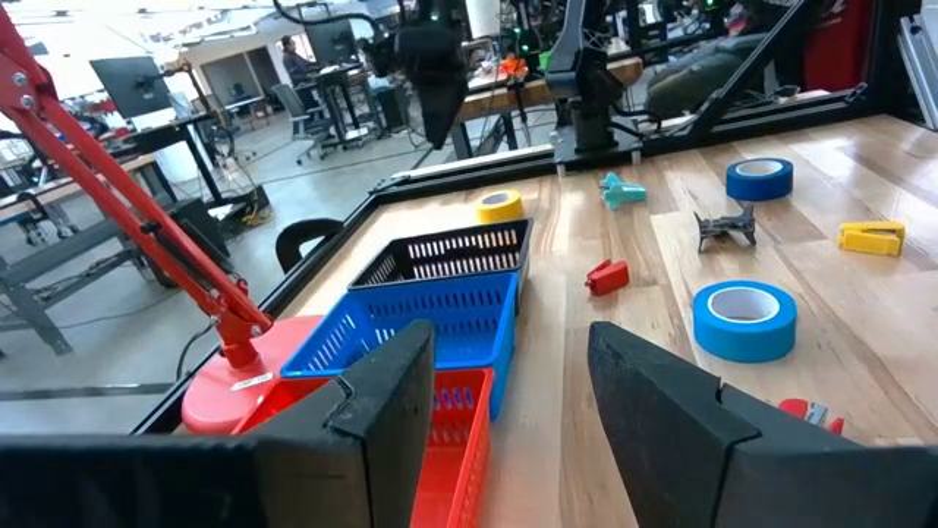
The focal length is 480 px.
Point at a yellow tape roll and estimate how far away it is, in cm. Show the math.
Pixel: (500, 207)
Opposite edges: (477, 209), (520, 203)
Span in the image = sqrt((520 - 477)^2 + (209 - 203)^2) = 43 px
Physical span: about 5.7 cm
Distance from the camera = focal length * physical span / span in the image = 480 * 5.7 / 43 = 63.6 cm
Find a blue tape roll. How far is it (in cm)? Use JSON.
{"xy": [743, 310], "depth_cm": 32.9}
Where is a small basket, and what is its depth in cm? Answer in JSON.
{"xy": [466, 302], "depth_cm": 39.0}
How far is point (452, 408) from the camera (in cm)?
29.4
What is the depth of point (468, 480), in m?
0.22
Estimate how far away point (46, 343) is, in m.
3.06
